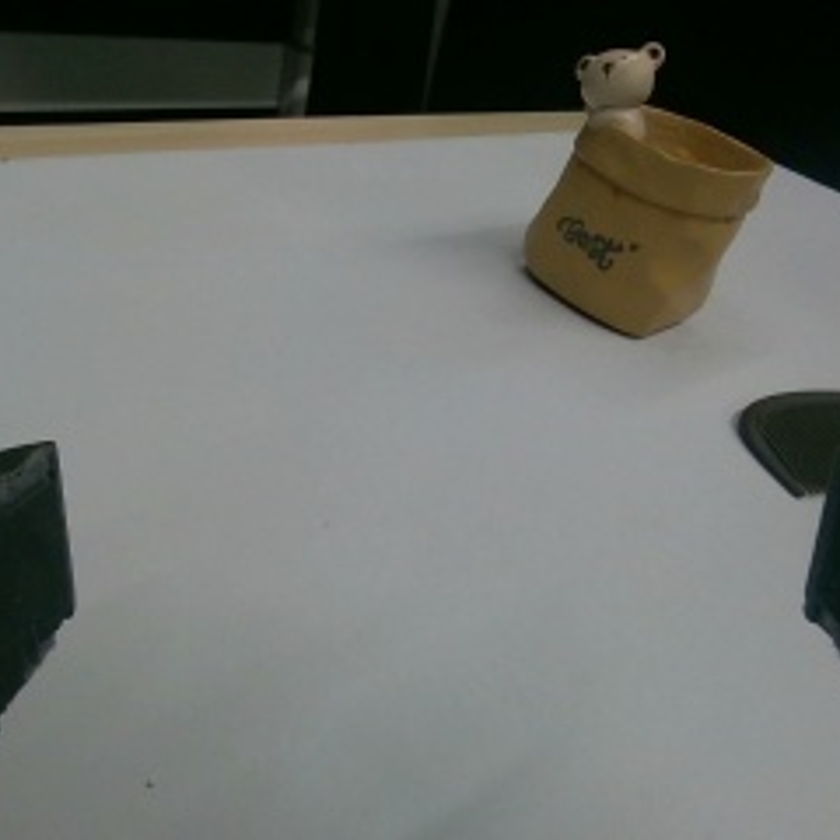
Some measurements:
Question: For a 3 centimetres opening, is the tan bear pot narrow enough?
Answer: no

